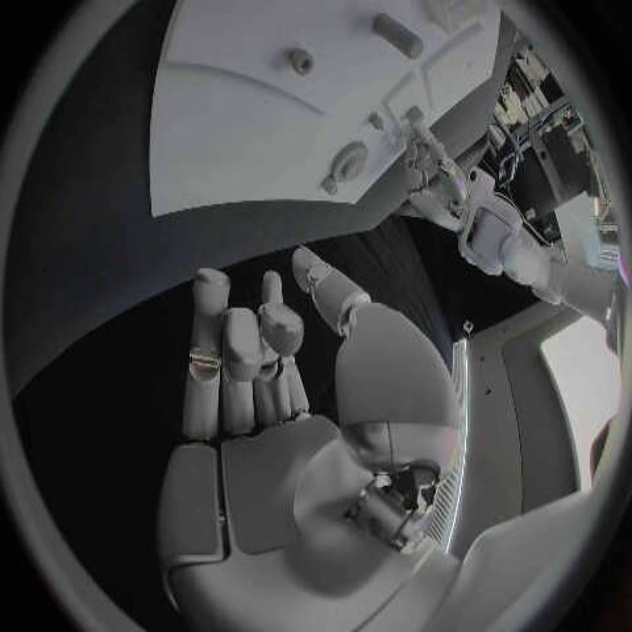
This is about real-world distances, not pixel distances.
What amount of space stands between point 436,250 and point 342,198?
2.06 meters

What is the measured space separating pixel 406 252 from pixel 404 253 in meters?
0.05

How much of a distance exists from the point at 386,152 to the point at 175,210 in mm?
315

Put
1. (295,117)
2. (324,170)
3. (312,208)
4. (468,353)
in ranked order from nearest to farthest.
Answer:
(295,117), (324,170), (312,208), (468,353)

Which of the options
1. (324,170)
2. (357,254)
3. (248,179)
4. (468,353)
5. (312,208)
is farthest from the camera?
(468,353)

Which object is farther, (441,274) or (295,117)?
(441,274)

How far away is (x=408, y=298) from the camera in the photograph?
1389 mm

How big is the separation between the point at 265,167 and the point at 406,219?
2223mm

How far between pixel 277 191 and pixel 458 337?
2479 mm

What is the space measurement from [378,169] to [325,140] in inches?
6.78

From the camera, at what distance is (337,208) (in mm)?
357

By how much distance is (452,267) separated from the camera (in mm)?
1639

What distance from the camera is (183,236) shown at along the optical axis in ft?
0.55

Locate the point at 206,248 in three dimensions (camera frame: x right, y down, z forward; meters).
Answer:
(-0.144, -0.075, 0.214)

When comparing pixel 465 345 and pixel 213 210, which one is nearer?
pixel 213 210

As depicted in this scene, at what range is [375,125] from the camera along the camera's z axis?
0.519 feet

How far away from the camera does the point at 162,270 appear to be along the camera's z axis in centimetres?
18.2

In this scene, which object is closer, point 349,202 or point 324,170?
point 324,170

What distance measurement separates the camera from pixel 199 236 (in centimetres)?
18.8

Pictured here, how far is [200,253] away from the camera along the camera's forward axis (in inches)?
8.45

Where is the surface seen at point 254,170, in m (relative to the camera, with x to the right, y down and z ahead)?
(-0.057, -0.119, 0.153)

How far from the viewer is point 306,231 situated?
37.0 centimetres

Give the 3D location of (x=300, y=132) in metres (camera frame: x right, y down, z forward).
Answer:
(-0.009, -0.145, 0.139)
